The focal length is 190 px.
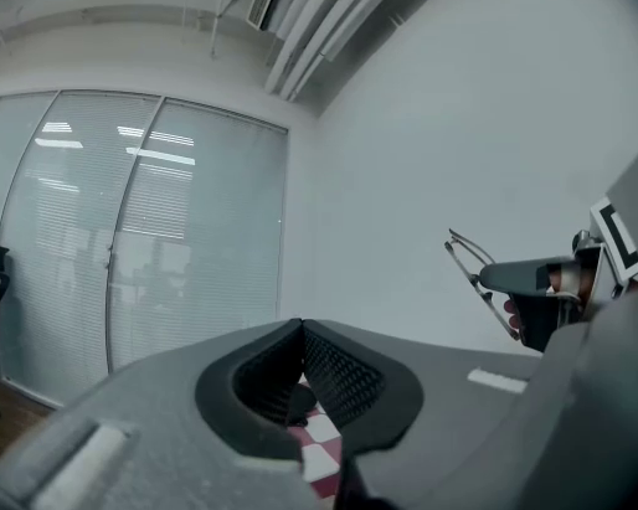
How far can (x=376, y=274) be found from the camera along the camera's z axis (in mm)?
922

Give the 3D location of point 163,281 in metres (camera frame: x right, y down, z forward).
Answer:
(-0.889, 0.176, 0.881)

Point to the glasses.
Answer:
(474,278)

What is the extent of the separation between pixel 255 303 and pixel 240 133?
4.125 ft

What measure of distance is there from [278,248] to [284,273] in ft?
0.582

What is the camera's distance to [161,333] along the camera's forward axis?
2.796ft

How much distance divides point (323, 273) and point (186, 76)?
1952 millimetres

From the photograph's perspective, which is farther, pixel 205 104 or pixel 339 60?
pixel 339 60

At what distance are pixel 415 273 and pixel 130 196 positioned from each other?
5.210ft

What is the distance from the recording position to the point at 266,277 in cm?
121.8

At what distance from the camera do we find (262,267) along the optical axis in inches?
47.60

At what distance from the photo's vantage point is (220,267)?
3.498 ft

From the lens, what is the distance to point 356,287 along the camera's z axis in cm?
102.4

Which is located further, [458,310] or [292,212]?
[292,212]

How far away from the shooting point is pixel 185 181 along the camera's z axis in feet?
3.168

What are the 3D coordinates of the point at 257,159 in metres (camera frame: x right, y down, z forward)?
(-0.454, -0.710, 1.234)

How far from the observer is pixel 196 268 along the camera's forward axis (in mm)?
991

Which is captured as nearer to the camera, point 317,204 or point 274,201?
point 274,201
